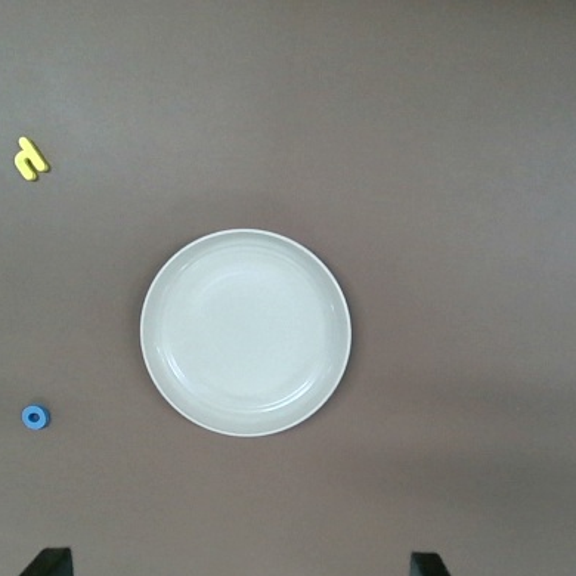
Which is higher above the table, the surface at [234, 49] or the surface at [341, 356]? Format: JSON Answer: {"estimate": "surface at [341, 356]"}
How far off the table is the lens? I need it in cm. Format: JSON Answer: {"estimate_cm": 55.3}
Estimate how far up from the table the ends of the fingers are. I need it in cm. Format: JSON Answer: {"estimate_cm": 40.6}
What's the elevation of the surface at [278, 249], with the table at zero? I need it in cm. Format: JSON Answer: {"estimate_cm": 1.7}
